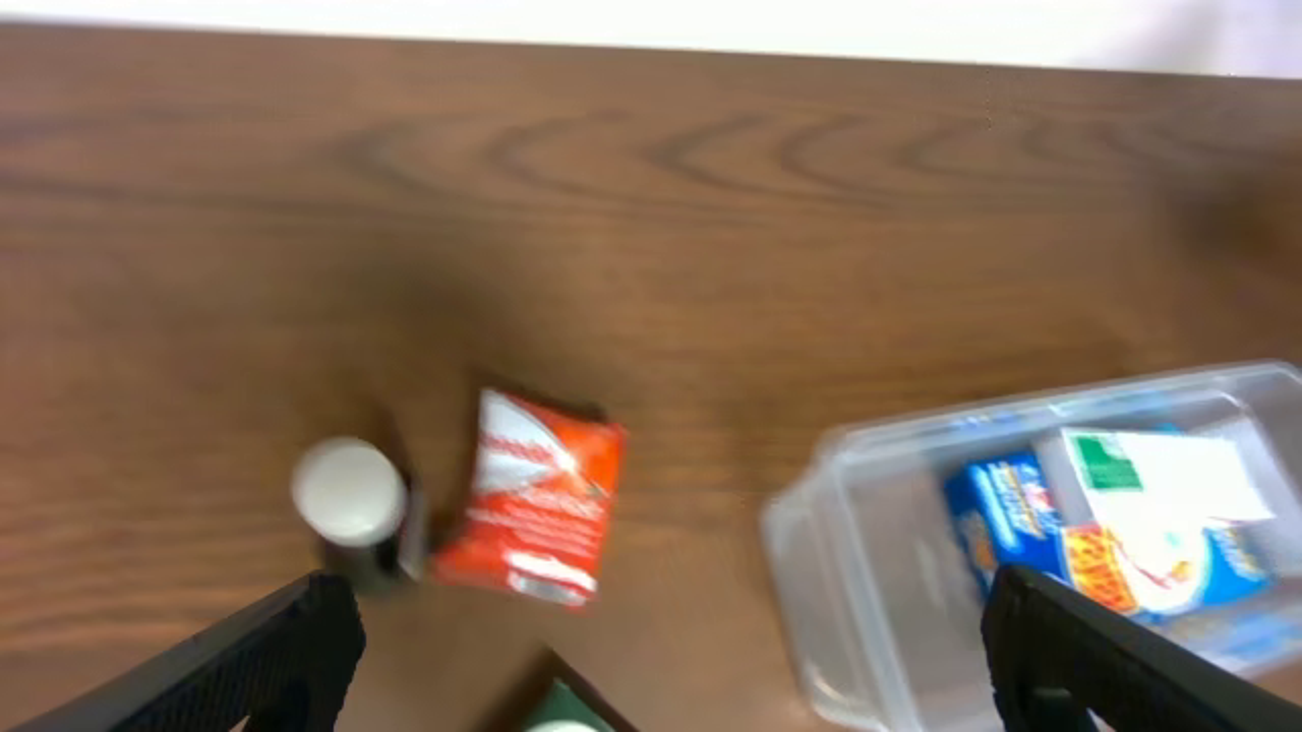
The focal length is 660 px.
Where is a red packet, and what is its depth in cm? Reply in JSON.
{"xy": [525, 547], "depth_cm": 28.7}
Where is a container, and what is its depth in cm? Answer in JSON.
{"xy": [861, 592], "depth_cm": 25.2}
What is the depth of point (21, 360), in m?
0.30
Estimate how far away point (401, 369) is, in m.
0.34
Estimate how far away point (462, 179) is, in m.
0.40
